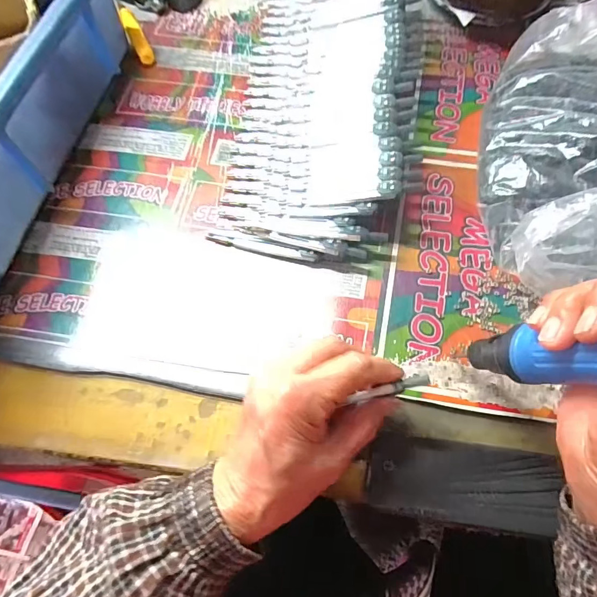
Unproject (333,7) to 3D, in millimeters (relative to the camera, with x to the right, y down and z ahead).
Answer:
(40, -276, 449)

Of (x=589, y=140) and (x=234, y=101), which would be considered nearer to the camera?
(x=589, y=140)

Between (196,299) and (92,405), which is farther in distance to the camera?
(196,299)

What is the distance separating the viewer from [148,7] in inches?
19.87

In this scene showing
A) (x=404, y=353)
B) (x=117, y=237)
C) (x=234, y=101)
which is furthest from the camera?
(x=234, y=101)

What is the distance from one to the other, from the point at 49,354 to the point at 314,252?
0.21 m

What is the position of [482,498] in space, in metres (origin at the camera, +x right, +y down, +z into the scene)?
(0.117, 0.126, 0.227)

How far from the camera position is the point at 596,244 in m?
0.26

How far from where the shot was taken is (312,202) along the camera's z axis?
34.0 centimetres

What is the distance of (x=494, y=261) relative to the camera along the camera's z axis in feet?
1.04

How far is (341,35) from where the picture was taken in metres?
0.42

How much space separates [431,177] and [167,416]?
292 mm

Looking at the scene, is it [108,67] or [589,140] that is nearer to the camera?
[589,140]

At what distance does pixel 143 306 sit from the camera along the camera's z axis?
0.33m

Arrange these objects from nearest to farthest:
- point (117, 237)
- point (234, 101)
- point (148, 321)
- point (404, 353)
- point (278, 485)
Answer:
point (278, 485) < point (404, 353) < point (148, 321) < point (117, 237) < point (234, 101)

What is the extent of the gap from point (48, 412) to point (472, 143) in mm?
404

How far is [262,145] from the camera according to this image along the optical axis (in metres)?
0.39

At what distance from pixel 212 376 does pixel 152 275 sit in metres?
0.10

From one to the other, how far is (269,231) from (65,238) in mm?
168

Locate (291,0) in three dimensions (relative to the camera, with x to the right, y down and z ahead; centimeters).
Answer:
(-0.1, -30.5, 49.1)

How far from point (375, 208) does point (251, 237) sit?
0.10m

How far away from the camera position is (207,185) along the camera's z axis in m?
0.39

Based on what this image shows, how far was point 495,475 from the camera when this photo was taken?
231 millimetres
